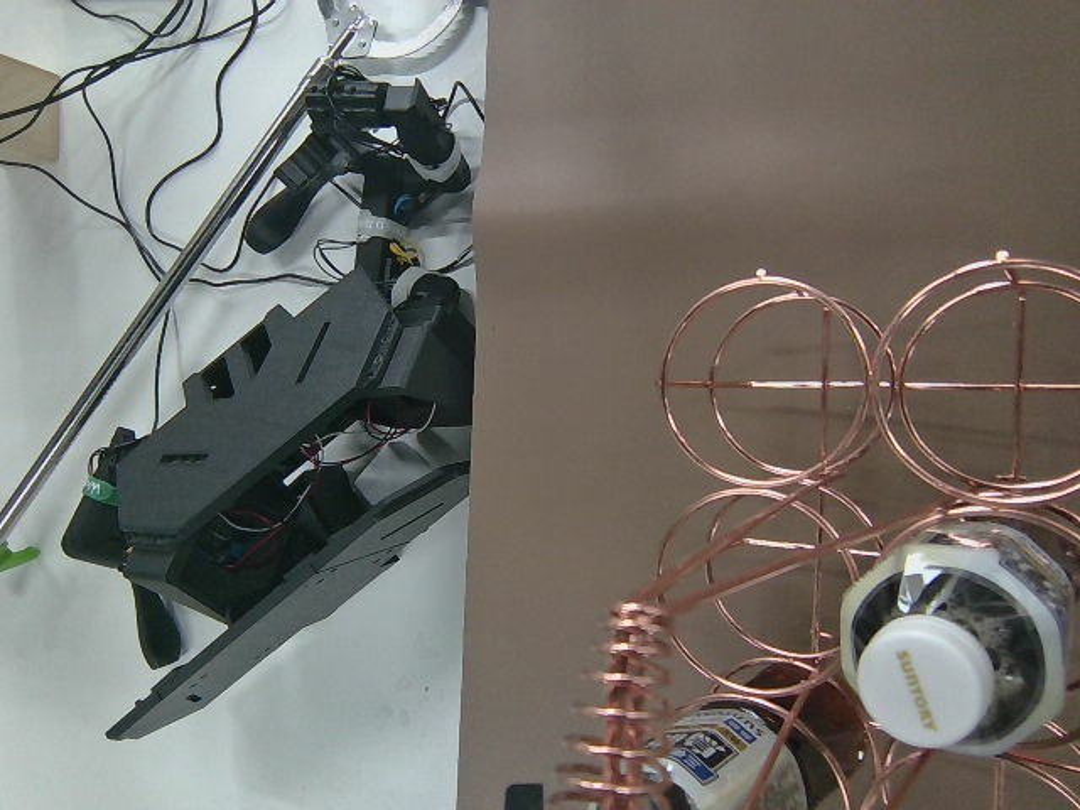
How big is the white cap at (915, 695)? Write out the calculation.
Physical size ≈ 3.9 cm
Opposite edges: (891, 733), (961, 628)
Apparent size = √((961 − 891)² + (733 − 628)²) = 126 px
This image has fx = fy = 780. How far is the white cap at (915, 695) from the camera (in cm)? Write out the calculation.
Distance = focal length × physical size ÷ apparent size = 780 × 3.9 ÷ 126 = 24.1 cm
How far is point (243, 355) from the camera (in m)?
0.600
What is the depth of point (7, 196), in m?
0.872
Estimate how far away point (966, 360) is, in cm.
41.6
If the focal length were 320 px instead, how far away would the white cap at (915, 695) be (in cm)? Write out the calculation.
Distance = focal length × physical size ÷ apparent size = 320 × 3.9 ÷ 126 = 9.9 cm
